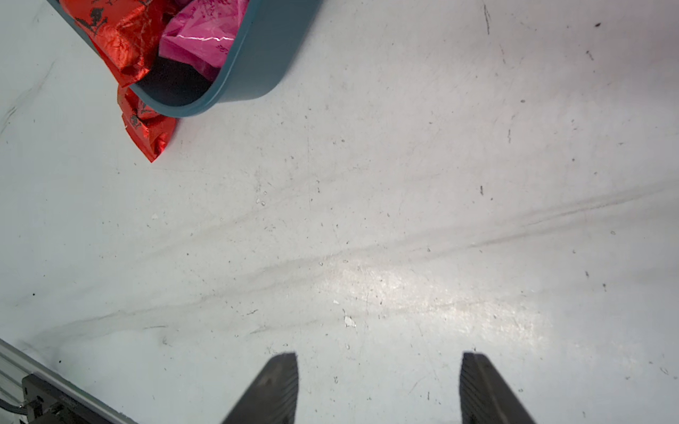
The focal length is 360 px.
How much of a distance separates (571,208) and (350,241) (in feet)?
0.436

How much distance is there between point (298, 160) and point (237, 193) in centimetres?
6.4

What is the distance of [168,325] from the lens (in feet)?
1.207

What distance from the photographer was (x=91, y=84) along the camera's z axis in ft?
1.154

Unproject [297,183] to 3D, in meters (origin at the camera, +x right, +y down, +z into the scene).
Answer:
(-0.027, -0.019, 0.255)

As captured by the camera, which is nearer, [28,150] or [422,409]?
[422,409]

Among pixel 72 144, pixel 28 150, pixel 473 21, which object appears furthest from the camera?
pixel 28 150

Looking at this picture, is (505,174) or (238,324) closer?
(505,174)

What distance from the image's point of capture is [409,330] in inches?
9.28

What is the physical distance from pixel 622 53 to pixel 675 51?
2.0 cm

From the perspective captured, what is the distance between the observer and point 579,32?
5.88 inches

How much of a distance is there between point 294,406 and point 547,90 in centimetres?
16.6

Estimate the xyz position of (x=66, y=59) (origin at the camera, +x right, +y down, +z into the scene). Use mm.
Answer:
(-259, -139, 364)

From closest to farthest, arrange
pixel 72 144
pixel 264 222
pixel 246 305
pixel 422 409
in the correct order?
pixel 422 409 → pixel 264 222 → pixel 246 305 → pixel 72 144

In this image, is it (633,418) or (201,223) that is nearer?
(633,418)

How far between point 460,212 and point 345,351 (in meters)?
0.129

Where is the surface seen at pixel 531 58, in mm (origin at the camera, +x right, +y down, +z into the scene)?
(96, -71, 162)

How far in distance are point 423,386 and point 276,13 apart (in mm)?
225

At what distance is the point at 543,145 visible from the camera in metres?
0.169

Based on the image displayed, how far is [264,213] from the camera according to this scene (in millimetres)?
277

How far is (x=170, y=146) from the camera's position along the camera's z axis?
1.027 feet

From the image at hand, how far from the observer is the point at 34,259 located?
476mm

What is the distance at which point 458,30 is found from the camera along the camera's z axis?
17.6 cm
